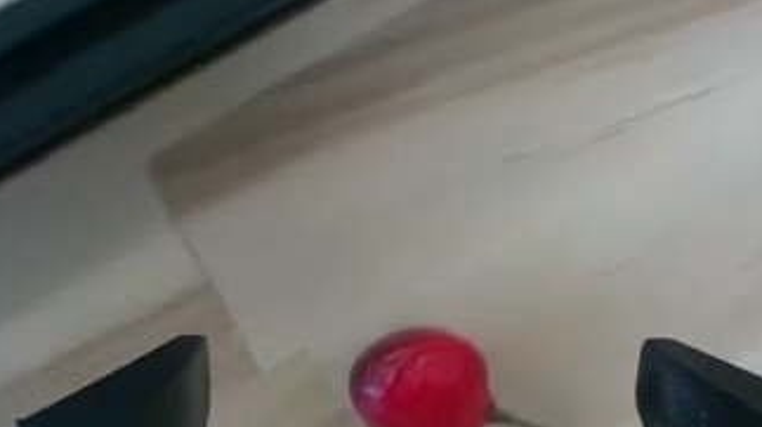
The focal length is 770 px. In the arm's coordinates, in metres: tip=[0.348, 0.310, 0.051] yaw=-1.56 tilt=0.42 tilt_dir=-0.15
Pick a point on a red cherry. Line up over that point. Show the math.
Red cherry: at (421, 390)
Going straight down, the gripper lands at: (414, 359)
Offset right in the picture ≈ 0.001 m
Offset up in the picture ≈ -0.005 m
Picture right, in the arm's axes = (cos(yaw), sin(yaw)) = (cos(-1.56), sin(-1.56)) = (0.011, -1.000)
Picture up, in the arm's axes = (-sin(yaw), cos(yaw)) = (1.000, 0.011)
Move = offset right × picture right + offset up × picture up = 0.001 × (0.011, -1.000) + (-0.005) × (1.000, 0.011) = (-0.005, -0.001) m
New position = tip + move = (0.348, 0.310) + (-0.005, -0.001) = (0.343, 0.309) m
Length of the move = √((-0.005)² + (-0.001)²) = 0.005 m
Lined up before the move (within 0.02 m)? 0.005 < 0.02, so yes
